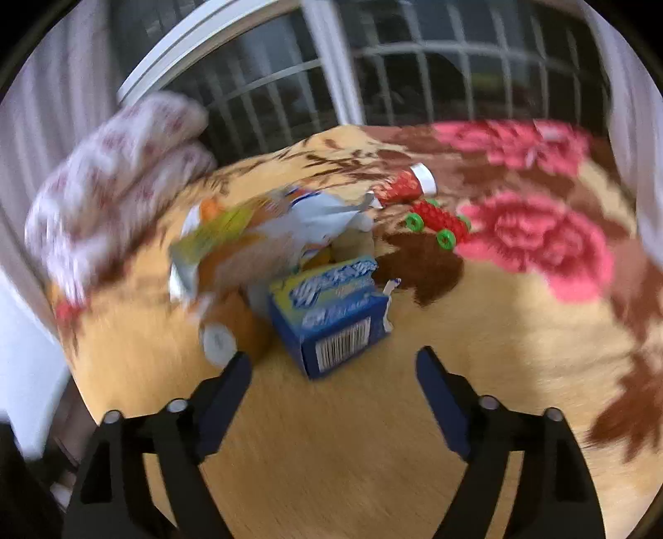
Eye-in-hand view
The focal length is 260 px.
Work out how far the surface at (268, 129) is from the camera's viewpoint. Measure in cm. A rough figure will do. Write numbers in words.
Seventy centimetres
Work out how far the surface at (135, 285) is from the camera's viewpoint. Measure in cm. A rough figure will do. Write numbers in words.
Thirty-two centimetres
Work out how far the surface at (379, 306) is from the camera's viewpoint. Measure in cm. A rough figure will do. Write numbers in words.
Fifteen centimetres
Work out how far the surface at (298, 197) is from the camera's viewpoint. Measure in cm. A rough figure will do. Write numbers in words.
Sixteen centimetres
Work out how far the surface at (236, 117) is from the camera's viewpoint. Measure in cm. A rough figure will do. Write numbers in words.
Sixty-eight centimetres
